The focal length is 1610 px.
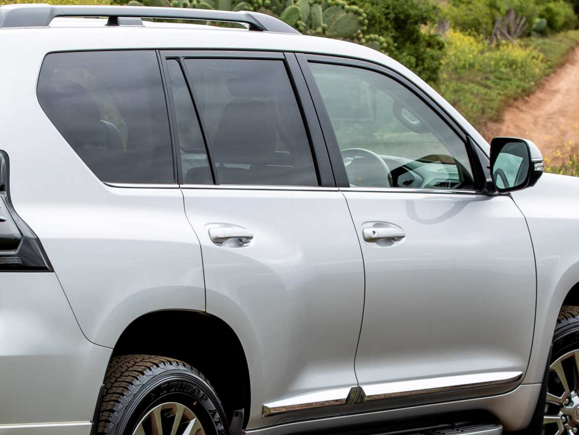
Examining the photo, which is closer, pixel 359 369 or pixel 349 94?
pixel 359 369

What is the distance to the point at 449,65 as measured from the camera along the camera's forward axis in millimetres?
38692

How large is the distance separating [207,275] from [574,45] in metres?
54.3

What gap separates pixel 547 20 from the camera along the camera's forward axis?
63.2 metres

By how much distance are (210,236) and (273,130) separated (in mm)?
696

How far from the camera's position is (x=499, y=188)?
7.26m

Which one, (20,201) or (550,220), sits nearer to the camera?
(20,201)

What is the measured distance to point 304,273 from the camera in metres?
6.28

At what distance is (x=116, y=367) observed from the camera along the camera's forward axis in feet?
18.7

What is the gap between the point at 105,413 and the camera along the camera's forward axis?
557 centimetres

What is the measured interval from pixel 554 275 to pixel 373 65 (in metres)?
1.27

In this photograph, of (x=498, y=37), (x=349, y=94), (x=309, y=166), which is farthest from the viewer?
(x=498, y=37)

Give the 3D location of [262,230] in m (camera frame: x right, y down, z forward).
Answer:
(-0.10, 0.05, 6.18)

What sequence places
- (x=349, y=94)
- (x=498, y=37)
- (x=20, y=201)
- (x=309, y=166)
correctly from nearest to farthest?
(x=20, y=201)
(x=309, y=166)
(x=349, y=94)
(x=498, y=37)

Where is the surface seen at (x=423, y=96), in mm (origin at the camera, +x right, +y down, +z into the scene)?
(581, -526, 7113)

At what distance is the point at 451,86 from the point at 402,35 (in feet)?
13.9

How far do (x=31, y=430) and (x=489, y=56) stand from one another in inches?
1545

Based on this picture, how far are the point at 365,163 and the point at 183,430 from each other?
1.53 metres

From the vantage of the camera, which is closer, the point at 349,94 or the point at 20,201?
the point at 20,201

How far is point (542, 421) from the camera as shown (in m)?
7.43

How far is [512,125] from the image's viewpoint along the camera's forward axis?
31.0 m

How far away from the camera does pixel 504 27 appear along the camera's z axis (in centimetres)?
5522

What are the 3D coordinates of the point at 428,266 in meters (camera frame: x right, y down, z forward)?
(0.58, 0.21, 6.81)
